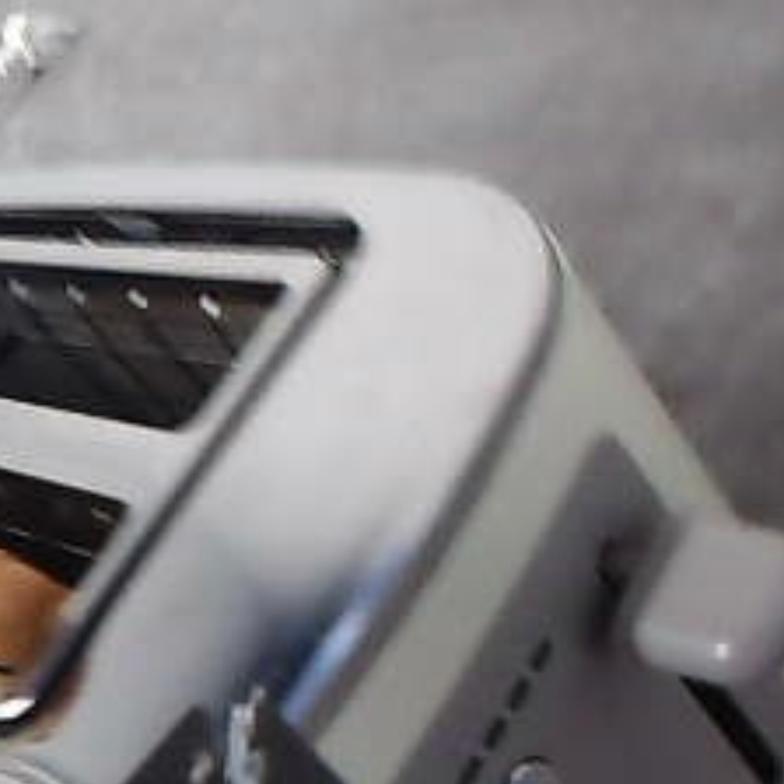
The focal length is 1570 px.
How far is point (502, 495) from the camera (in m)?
0.244
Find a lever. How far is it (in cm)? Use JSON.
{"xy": [719, 600], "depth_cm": 24.8}
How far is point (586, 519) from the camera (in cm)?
25.7
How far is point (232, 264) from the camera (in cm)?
30.3
